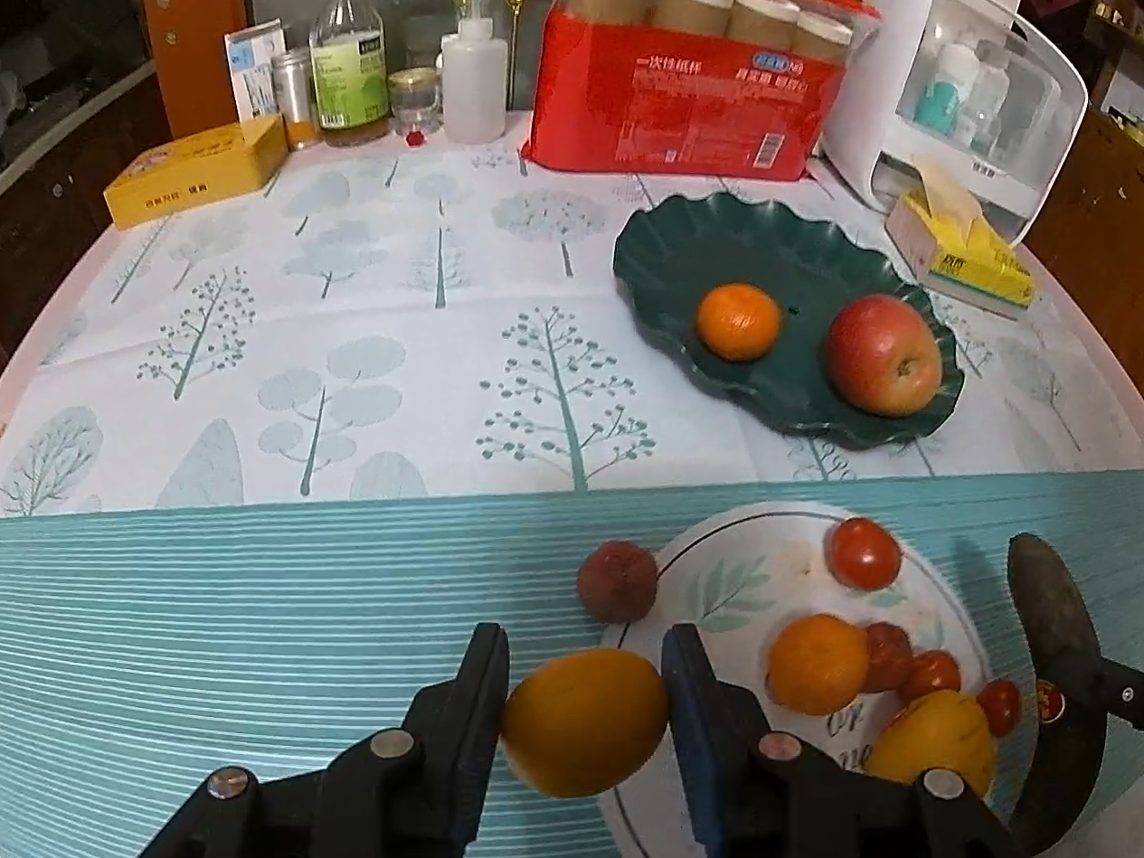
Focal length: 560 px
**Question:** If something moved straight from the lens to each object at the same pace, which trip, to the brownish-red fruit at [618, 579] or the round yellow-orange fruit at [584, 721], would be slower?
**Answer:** the brownish-red fruit

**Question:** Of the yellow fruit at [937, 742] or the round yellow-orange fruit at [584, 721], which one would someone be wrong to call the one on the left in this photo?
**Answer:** the yellow fruit

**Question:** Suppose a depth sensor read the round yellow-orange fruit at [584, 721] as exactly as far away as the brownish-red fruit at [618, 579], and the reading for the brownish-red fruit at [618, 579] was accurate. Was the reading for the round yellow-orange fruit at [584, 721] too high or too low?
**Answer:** too high

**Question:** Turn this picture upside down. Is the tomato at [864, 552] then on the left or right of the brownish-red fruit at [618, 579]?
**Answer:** left

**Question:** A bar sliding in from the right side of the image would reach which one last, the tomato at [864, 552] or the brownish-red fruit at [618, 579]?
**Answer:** the brownish-red fruit

